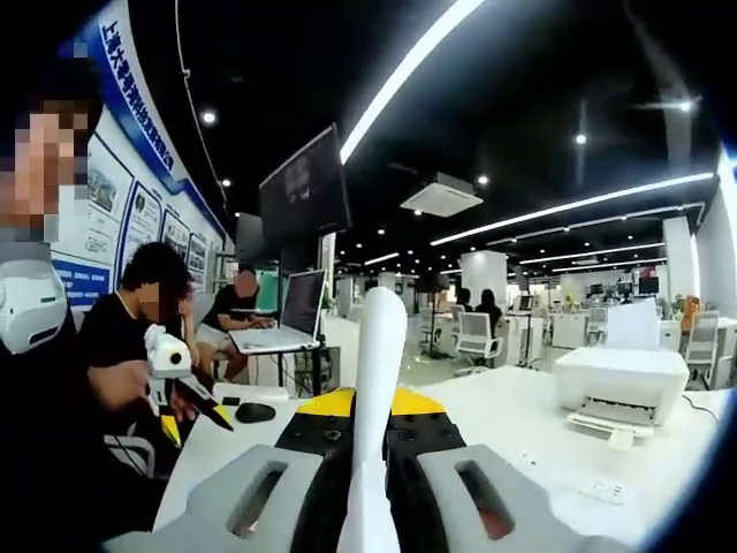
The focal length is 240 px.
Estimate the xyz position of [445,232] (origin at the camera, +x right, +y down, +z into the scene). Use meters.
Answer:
(1.673, -1.061, 5.113)

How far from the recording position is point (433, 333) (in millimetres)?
4628

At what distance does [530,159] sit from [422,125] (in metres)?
1.536

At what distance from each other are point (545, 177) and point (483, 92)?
1867 mm

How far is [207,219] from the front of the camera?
3641 millimetres

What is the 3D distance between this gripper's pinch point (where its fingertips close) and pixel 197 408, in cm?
38.5

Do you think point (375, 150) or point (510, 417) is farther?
point (375, 150)

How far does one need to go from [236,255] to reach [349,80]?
5.887ft

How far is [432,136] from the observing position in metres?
2.368

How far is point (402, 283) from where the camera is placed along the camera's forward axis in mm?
5079

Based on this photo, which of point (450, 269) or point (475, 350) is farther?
point (450, 269)

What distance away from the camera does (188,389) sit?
296 mm

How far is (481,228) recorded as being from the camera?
14.771ft

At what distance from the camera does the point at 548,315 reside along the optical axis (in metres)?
4.483

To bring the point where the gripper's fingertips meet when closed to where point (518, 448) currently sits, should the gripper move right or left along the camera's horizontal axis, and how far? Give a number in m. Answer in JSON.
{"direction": "right", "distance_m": 0.291}

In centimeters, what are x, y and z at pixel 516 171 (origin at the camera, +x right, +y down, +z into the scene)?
(204.9, -152.0, 268.0)

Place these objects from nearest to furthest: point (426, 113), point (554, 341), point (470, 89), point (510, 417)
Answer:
point (510, 417) < point (470, 89) < point (426, 113) < point (554, 341)

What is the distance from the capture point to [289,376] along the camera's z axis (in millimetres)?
1782

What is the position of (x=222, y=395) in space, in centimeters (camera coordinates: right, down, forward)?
(-41.3, 32.6, 53.7)

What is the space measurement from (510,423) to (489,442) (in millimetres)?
114

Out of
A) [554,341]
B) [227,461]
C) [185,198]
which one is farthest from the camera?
[554,341]

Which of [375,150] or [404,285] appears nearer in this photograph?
[375,150]

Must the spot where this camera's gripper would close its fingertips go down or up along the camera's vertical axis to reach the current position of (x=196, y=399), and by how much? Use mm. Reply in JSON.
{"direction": "down", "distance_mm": 145}

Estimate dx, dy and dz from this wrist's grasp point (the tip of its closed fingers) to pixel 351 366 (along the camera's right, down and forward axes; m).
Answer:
(-0.169, 0.730, 1.971)

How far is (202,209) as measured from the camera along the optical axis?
3.234 metres

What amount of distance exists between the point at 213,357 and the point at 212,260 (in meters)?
3.316

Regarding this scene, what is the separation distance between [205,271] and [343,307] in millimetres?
2697
